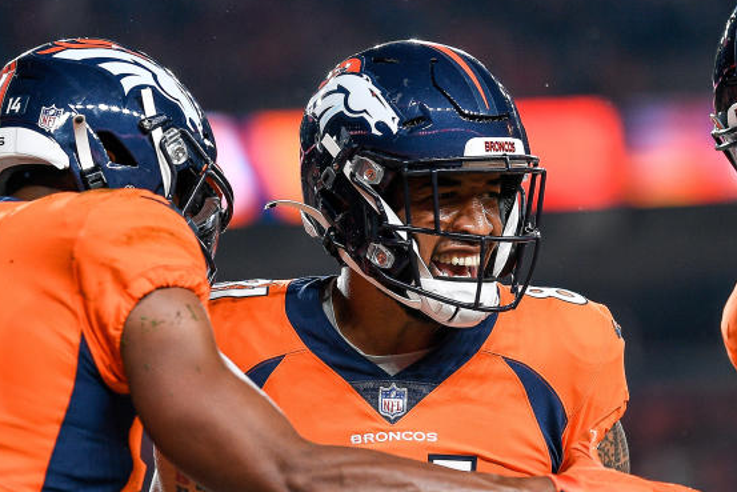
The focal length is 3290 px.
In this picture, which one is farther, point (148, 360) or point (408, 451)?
point (408, 451)

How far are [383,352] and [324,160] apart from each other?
428 millimetres

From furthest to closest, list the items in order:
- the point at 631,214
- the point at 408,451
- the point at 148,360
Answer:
the point at 631,214 → the point at 408,451 → the point at 148,360

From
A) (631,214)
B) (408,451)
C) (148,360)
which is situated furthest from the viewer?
(631,214)

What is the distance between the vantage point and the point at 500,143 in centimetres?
646

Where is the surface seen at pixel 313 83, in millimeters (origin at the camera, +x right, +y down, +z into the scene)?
(-539, -1604, 32546)

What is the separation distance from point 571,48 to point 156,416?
28.5 metres

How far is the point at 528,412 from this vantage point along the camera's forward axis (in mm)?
6402

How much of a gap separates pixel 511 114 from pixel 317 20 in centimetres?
2792

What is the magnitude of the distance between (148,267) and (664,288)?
28073mm

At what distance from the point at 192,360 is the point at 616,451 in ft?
6.26

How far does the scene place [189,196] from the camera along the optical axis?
6.48 meters

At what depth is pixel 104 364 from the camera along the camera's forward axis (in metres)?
5.12

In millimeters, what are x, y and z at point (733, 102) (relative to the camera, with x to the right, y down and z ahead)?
(740, -292, 6661)

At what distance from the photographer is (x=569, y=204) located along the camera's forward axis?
29.4 m

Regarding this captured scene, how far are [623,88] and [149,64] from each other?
81.5 feet

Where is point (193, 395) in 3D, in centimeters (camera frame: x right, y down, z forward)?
(-26, 22, 496)

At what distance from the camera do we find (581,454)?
20.9 feet

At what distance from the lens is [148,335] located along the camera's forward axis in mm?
4998

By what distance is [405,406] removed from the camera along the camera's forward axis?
635 cm

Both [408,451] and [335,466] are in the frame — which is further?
[408,451]

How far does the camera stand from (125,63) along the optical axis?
6.31m
